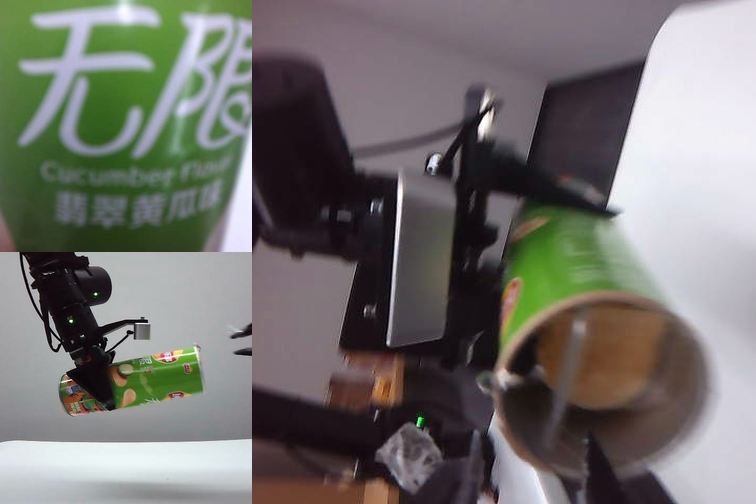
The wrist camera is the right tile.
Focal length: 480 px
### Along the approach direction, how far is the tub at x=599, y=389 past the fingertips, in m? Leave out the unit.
0.057

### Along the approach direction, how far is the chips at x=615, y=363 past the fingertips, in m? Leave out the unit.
0.059

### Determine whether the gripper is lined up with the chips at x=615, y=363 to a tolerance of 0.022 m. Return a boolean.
false

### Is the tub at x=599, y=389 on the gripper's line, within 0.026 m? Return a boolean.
false

